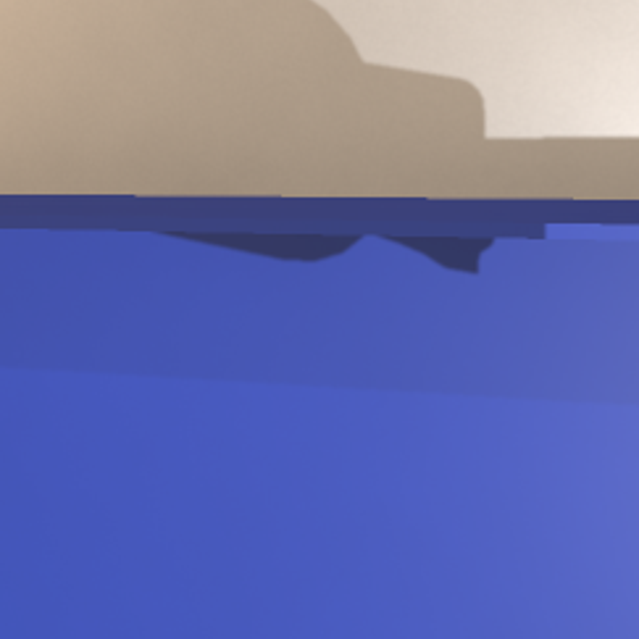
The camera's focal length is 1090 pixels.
Operator: What's the camera's distance to the tray seen at 340,537?
Robot: 188 mm
Operator: Estimate the camera's range to the spot at 266,521.
Robot: 191 mm
Operator: Check: the spot at 11,311 nearer than 300 mm to camera? Yes or no?
Robot: Yes
Operator: Give the depth of the spot at 156,180 relative to the camera.
Robot: 182 mm
Operator: depth of the spot at 345,508
Robot: 187 mm
Operator: How far off is the spot at 90,540 from whoever took this picture?
Robot: 201 mm
Operator: What is the Euclidean distance between the spot at 11,311 and the spot at 345,508?
Robot: 67 mm
